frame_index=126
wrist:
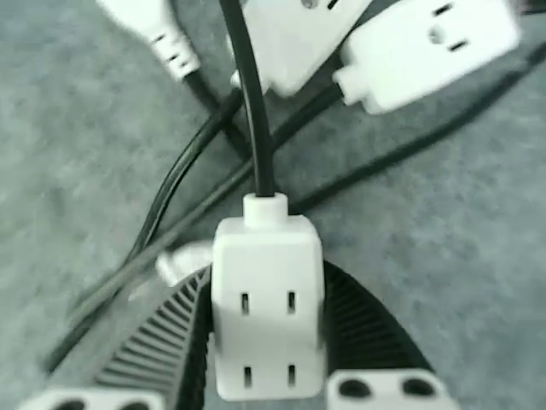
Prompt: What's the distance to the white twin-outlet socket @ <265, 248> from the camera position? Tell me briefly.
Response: The white twin-outlet socket @ <265, 248> sits about 99 mm away.

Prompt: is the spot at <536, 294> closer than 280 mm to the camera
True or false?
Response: True.

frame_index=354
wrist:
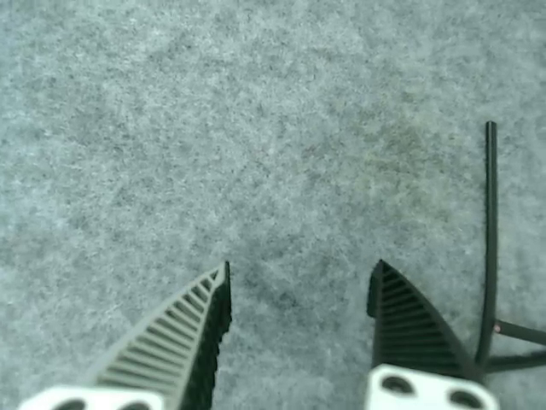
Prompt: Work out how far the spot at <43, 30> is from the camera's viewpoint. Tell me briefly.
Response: I'd say 149 mm.

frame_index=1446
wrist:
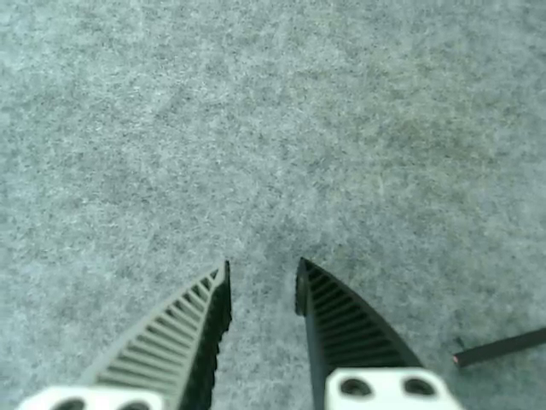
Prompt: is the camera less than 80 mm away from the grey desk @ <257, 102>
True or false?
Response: False.

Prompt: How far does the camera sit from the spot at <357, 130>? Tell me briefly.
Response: It's 173 mm away.

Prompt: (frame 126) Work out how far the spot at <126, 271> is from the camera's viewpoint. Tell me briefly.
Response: The depth is 147 mm.

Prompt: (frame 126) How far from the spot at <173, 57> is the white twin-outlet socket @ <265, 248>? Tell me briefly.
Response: It's about 76 mm.

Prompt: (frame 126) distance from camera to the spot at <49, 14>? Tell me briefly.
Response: Its depth is about 129 mm.

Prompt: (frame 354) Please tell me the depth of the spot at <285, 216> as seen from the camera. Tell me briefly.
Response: Its depth is about 155 mm.

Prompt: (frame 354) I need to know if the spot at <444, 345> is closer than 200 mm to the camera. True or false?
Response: True.

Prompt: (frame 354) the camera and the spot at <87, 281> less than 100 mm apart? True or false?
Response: False.

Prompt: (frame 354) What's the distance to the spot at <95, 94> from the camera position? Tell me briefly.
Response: I'd estimate 150 mm.

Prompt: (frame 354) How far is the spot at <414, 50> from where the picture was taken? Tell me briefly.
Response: Maybe 172 mm.

